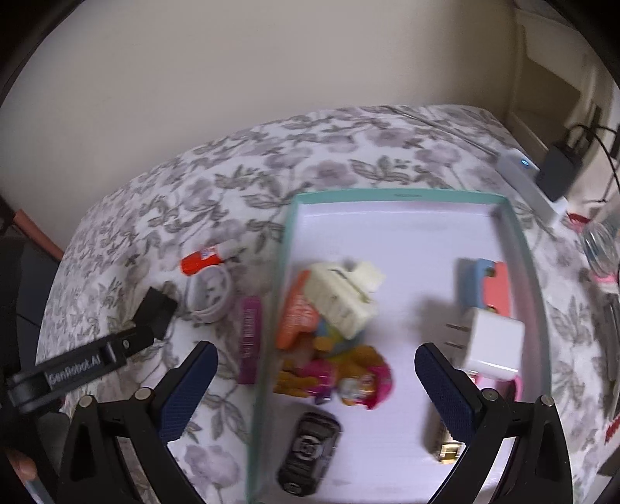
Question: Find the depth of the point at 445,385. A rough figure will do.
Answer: It's 7 centimeters away.

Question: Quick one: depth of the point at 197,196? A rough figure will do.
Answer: About 33 centimeters from the camera.

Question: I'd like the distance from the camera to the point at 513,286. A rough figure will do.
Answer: It's 17 centimeters away.

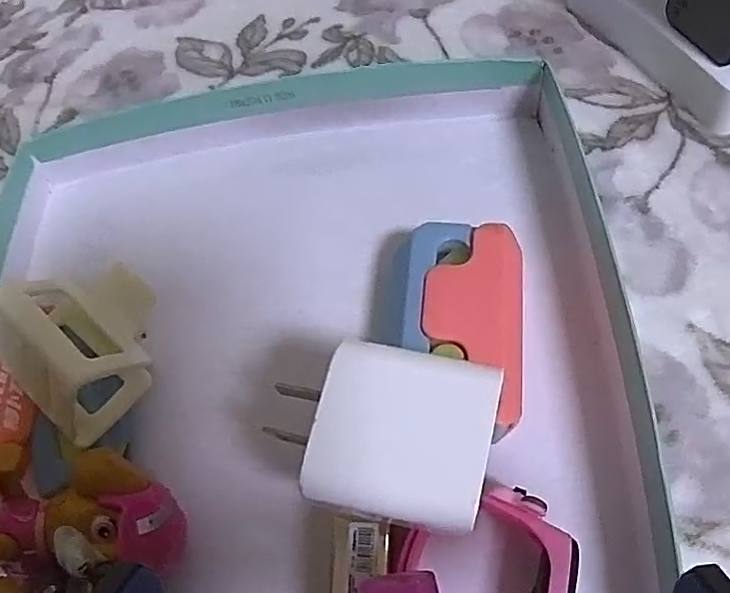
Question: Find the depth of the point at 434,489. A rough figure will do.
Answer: It's 13 centimeters away.

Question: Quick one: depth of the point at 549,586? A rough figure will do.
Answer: About 14 centimeters from the camera.

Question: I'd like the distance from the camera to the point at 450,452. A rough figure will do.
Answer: It's 13 centimeters away.

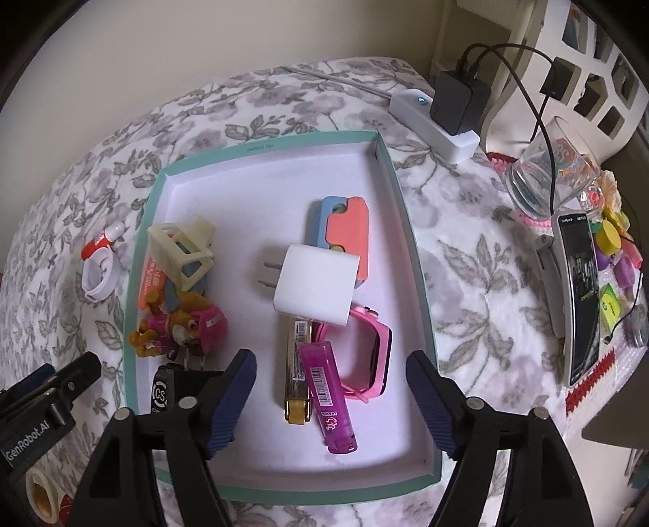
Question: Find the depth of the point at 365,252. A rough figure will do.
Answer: It's 17 centimeters away.

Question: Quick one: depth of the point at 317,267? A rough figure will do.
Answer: About 14 centimeters from the camera.

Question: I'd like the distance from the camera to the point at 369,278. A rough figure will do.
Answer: It's 18 centimeters away.

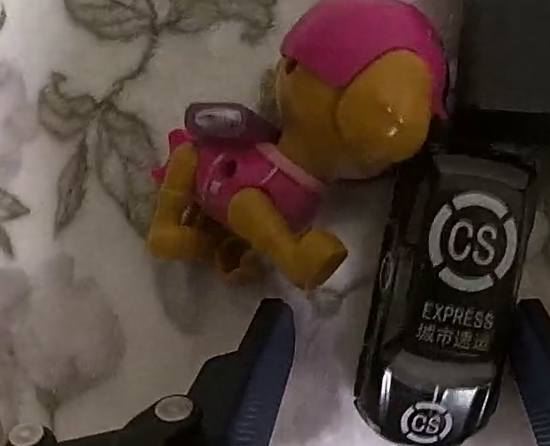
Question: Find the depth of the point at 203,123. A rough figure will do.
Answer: It's 11 centimeters away.

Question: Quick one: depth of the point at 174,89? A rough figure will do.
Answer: About 14 centimeters from the camera.

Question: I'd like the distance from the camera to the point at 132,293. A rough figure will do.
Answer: It's 14 centimeters away.

